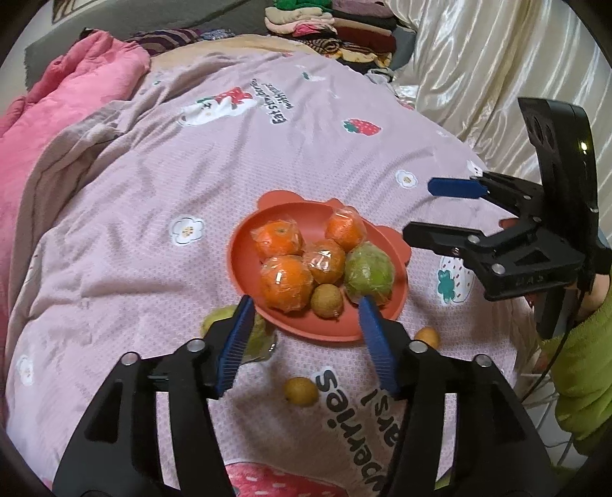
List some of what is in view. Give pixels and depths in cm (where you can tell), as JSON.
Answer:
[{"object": "wrapped green fruit", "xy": [368, 273], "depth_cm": 17.6}, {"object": "small brown fruit", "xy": [326, 301], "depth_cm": 17.3}, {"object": "pink strawberry-print bed cover", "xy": [268, 153], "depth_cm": 28.0}, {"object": "shiny curtain", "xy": [478, 57]}, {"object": "orange bear-eared plate", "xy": [245, 264], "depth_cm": 19.1}]

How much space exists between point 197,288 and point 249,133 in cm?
23.0

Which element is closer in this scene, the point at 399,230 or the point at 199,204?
the point at 199,204

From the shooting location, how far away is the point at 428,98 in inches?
41.68

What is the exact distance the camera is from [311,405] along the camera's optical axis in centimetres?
14.4

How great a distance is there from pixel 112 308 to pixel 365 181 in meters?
0.306

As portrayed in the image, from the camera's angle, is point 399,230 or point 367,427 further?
point 399,230

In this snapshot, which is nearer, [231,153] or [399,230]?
[399,230]

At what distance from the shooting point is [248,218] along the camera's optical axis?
8.17 inches

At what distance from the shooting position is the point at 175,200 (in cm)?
21.1

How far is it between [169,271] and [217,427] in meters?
0.127

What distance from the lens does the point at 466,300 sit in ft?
0.676

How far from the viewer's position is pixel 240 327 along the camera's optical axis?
0.091 metres

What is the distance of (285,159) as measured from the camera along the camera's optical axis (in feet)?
0.912

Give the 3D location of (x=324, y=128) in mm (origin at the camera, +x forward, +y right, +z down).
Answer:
(339, 29, -183)

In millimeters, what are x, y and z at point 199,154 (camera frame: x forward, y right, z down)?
(258, -133, -113)

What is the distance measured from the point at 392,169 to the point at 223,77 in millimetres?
483

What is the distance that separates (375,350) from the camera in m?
0.087
